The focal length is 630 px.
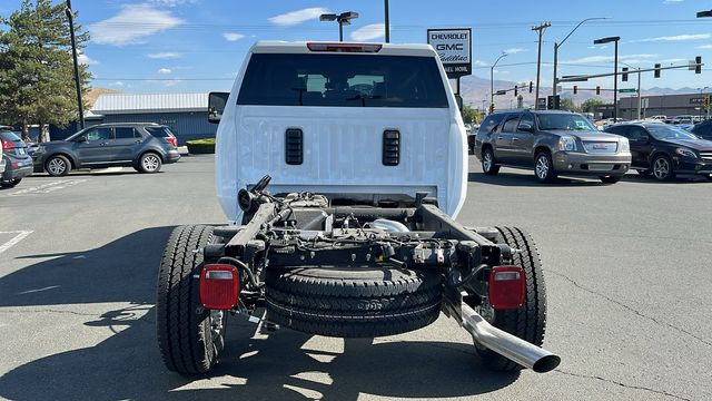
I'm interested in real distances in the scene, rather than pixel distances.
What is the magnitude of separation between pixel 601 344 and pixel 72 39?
88.0 ft

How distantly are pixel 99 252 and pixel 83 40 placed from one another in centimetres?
3850

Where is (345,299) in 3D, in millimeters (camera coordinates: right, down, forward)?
(-54, 499, 3168)

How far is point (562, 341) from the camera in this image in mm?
4660

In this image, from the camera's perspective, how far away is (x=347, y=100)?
18.5ft

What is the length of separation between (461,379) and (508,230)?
3.36ft

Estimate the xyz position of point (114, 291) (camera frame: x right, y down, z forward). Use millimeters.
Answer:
(-2336, 876, 6039)

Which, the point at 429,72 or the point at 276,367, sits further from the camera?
the point at 429,72

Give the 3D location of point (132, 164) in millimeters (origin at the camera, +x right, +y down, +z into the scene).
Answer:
(-7768, -1259, 21781)

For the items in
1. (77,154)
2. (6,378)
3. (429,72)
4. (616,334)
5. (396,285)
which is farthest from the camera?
(77,154)

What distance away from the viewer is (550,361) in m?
2.85

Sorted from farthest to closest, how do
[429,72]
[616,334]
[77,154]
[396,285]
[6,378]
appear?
[77,154]
[429,72]
[616,334]
[6,378]
[396,285]

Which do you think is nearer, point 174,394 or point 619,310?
point 174,394

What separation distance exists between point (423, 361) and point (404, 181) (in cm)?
183

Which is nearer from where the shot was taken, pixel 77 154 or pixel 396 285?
pixel 396 285

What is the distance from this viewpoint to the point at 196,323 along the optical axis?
361 centimetres

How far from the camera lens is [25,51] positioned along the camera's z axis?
3725 cm

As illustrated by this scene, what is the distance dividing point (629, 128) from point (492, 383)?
638 inches

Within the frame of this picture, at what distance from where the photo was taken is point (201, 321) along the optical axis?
142 inches

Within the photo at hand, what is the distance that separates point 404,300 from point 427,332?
5.58 feet

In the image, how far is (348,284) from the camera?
3.19 m

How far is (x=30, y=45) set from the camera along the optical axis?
127 feet

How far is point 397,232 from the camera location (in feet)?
12.5
